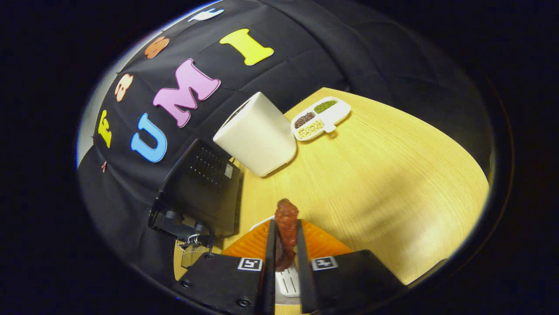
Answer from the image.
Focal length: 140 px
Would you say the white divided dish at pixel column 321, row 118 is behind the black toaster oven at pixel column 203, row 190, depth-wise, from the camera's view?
yes
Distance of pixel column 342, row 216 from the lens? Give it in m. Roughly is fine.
0.16
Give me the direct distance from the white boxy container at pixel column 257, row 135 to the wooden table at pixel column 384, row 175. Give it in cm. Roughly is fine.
23
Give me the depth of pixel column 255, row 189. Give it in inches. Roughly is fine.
14
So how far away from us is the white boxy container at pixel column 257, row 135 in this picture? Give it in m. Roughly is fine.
0.26
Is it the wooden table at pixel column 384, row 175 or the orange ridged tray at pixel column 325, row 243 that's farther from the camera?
wooden table
